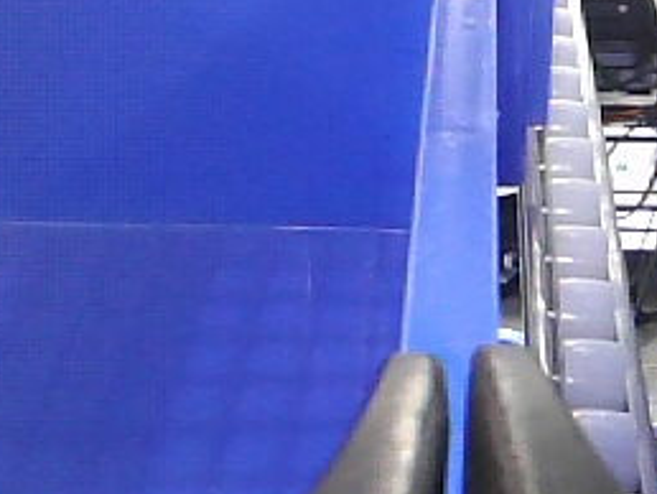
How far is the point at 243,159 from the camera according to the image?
485mm

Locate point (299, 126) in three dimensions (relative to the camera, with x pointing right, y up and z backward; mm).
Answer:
(-11, 45, -473)

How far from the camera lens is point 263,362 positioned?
43.8cm

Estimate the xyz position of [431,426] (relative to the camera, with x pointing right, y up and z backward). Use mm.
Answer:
(8, -14, -102)

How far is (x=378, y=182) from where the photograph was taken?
483 millimetres

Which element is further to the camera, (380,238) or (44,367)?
(380,238)

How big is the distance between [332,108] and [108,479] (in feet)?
0.505

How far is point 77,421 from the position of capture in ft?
1.387

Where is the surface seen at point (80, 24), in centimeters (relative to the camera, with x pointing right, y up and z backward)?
(-8.9, 8.1, -46.0)

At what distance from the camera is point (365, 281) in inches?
18.49

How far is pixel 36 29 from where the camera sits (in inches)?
18.23

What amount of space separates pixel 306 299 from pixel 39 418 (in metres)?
0.099

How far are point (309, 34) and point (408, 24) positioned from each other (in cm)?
3.6

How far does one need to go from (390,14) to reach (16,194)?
0.550 feet

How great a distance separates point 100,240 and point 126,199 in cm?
1.8

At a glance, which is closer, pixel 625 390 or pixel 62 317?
pixel 625 390

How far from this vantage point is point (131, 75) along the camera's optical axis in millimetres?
469

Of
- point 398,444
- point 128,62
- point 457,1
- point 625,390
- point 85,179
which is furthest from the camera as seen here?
point 85,179

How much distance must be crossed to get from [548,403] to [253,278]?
375mm

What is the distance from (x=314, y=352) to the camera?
1.446ft

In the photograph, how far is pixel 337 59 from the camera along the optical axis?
0.455 metres

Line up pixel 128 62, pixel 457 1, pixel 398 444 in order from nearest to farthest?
pixel 398 444 → pixel 457 1 → pixel 128 62

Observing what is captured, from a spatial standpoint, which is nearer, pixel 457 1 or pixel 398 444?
pixel 398 444
